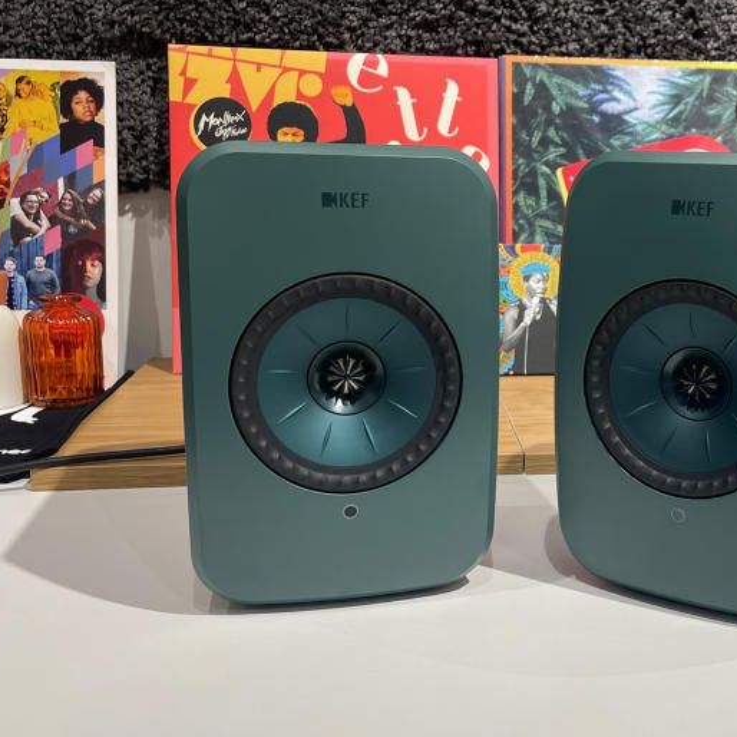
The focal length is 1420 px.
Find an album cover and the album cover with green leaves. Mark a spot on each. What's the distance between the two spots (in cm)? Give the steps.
Album cover: pixel (326, 105), depth ~ 126.2 cm
Album cover with green leaves: pixel (628, 119), depth ~ 130.4 cm
Difference across the image ~ 27.1 cm
Depth difference = 130.4 - 126.2 = 4.2 cm
Distance = sqrt(difference across the image**2 + depth difference**2) = sqrt(27.1**2 + 4.2**2) = 27.4 cm
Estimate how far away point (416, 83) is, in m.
1.275
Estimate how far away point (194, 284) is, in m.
0.819
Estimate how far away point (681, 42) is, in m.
1.345
